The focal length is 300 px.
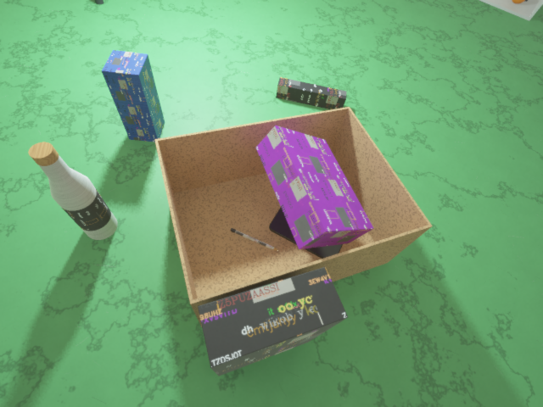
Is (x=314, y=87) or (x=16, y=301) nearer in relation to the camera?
(x=16, y=301)

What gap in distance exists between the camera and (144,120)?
26.87 inches

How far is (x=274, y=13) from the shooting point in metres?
1.15

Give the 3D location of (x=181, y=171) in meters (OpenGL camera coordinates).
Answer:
(-0.187, 0.066, -0.615)

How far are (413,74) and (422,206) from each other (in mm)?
564

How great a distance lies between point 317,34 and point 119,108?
797mm

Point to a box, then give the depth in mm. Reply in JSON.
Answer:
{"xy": [135, 94], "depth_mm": 622}

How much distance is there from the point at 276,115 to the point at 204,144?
335 mm

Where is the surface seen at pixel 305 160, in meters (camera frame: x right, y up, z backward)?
(0.059, 0.073, -0.505)

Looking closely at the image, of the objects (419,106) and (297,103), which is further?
(419,106)

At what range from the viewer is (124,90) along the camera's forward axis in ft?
2.01

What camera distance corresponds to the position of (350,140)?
651 millimetres

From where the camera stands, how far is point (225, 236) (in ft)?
2.04

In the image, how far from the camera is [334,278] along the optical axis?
1.899 feet

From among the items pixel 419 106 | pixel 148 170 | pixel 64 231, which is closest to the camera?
pixel 64 231

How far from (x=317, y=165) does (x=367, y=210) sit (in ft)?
0.66

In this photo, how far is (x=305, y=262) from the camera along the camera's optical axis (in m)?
0.61

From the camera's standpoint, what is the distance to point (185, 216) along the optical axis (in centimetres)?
63.8
